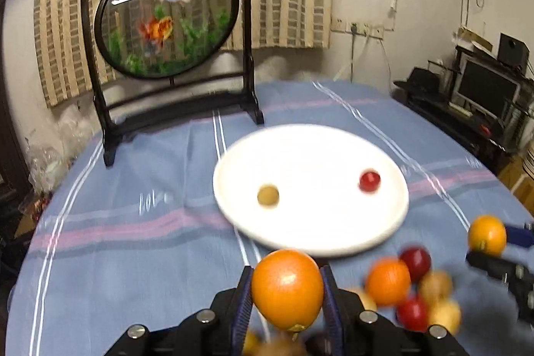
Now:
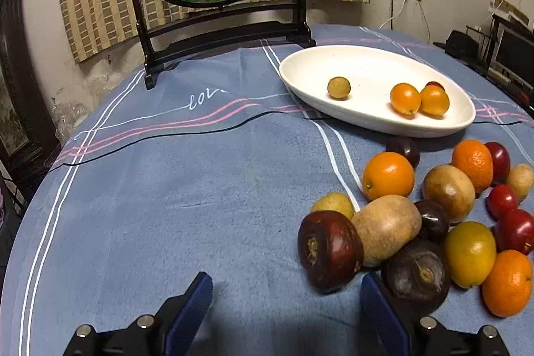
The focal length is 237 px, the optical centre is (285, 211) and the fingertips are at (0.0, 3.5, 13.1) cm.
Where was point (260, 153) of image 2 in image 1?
[194, 275]
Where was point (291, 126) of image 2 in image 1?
[219, 247]
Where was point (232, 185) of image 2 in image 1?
[173, 307]
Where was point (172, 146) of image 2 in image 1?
[126, 258]
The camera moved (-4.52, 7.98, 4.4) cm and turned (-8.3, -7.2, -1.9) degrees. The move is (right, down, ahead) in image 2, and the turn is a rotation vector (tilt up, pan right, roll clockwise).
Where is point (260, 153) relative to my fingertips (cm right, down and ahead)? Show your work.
Match in image 1: (194, 275)
Lens distortion: too large to triangulate
Estimated depth ≈ 19.8 cm
Right of the camera ≈ -2.1 cm
Down from the camera ≈ -5.0 cm
From the fingertips = (right, down, depth) - fingertips = (-2.1, -5.0, 19.8) - (0.0, 3.5, 13.1) = (-2.1, -8.5, 6.7) cm
Would the fingertips close on that exact spot? no
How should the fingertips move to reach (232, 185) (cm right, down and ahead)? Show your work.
Match in image 1: (173, 307)
Lens distortion: too large to triangulate
Estimated depth ≈ 17.7 cm
Right of the camera = (x - centre x) * depth / focal length = (232 - 285) * 17.7 / 237 = -4.0 cm
Down from the camera = (y - centre y) * depth / focal length = (185 - 211) * 17.7 / 237 = -1.9 cm
From the fingertips = (right, down, depth) - fingertips = (-4.0, -1.9, 17.7) - (0.0, 3.5, 13.1) = (-4.0, -5.4, 4.6) cm
Would the fingertips close on that exact spot? no
